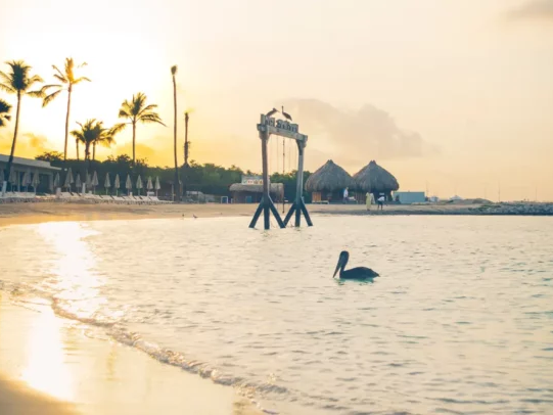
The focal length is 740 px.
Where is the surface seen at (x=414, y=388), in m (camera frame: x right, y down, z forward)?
(1.10, 1.45, 5.93)

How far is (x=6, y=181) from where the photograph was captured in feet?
171

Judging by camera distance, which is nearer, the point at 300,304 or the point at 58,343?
the point at 58,343

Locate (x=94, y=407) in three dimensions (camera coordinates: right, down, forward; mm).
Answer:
(-1185, 1302, 4872)

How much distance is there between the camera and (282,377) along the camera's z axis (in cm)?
625

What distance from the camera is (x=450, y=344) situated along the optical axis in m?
7.98

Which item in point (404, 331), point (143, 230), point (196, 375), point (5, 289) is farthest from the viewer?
point (143, 230)

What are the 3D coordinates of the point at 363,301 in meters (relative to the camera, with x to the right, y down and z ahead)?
(1.37, 1.47, 11.70)

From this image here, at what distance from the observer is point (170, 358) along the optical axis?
6.86 meters

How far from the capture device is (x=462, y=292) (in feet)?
43.5

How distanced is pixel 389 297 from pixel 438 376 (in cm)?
589

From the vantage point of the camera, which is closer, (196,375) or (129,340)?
(196,375)

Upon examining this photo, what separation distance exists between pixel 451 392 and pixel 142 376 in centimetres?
245

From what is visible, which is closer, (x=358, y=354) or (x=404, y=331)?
(x=358, y=354)

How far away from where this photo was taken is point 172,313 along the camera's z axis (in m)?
9.81

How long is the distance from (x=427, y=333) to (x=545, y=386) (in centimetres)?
267

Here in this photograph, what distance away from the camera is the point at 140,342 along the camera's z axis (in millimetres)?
7564

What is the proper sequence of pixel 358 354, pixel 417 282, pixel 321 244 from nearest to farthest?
pixel 358 354 < pixel 417 282 < pixel 321 244

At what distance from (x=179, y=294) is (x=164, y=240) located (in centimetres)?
1403

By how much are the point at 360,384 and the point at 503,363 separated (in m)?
1.76

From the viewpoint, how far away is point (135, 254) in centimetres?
1970

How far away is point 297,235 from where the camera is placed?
32.1 metres

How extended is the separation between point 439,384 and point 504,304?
6.22 metres
